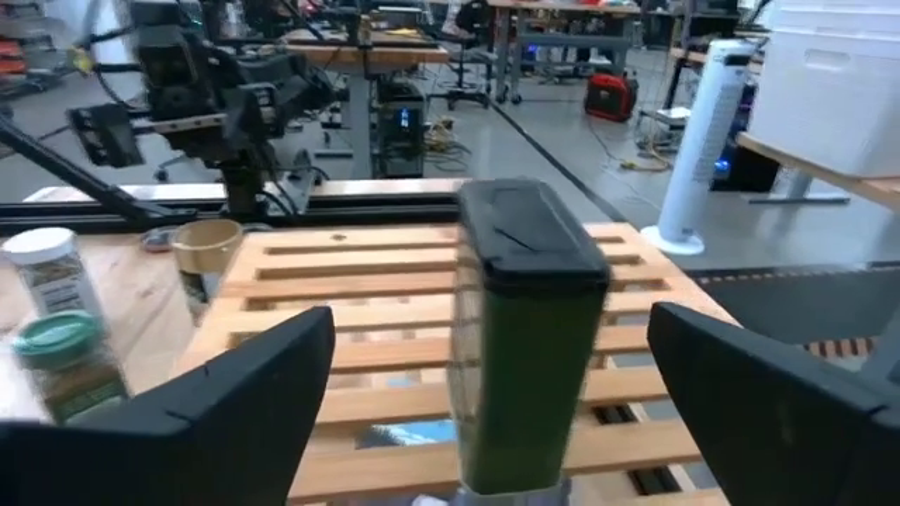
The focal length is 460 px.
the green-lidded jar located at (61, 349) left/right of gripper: Left
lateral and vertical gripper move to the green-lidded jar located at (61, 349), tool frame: Left 9.7 in, then down 3.9 in
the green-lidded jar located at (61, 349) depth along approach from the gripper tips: 5.6 in
